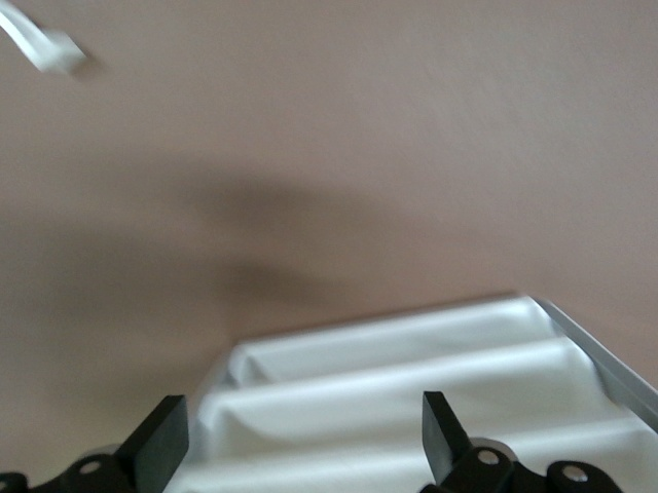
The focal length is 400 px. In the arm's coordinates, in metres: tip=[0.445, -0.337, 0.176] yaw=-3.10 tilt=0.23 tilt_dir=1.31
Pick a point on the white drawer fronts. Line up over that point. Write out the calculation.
White drawer fronts: pixel (411, 375)
Going straight down, the gripper lands at: (334, 262)
Offset right in the image ≈ 0.057 m
Offset up in the image ≈ -0.051 m
Image right, in the arm's axes = (cos(yaw), sin(yaw)) = (cos(-3.10), sin(-3.10)) = (-0.999, -0.042)
Image up, in the arm's axes = (-sin(yaw), cos(yaw)) = (0.042, -0.999)
Move = offset right · image right + offset up · image up = 0.057 · (-0.999, -0.042) + (-0.051) · (0.042, -0.999) = (-0.059, 0.049) m
Goal = tip + move = (0.445, -0.337) + (-0.059, 0.049) = (0.386, -0.288) m
Length of the move = √((-0.059)² + 0.049²) = 0.077 m
Already lined up (within 0.02 m)? 0.077 ≥ 0.02, so no
